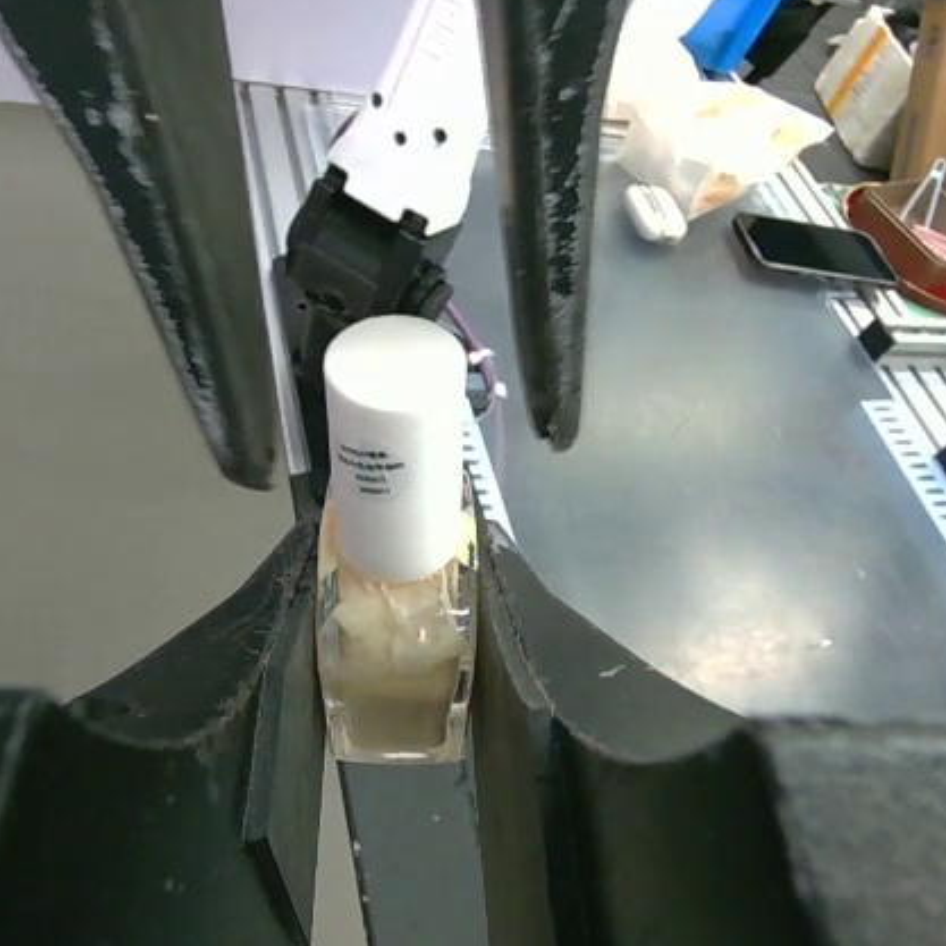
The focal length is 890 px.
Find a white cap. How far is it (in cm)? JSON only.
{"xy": [393, 368], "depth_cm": 9.3}
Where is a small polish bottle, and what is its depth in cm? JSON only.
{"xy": [398, 527], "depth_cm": 10.3}
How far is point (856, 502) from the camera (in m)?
0.630
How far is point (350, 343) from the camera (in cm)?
9.5
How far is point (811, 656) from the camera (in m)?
0.537
